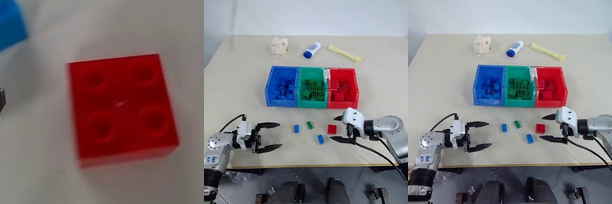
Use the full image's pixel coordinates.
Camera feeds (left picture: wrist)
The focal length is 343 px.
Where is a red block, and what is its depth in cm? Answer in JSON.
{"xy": [123, 107], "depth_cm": 11.2}
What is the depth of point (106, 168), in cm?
12.3
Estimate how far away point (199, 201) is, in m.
0.118
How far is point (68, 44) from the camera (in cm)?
14.8
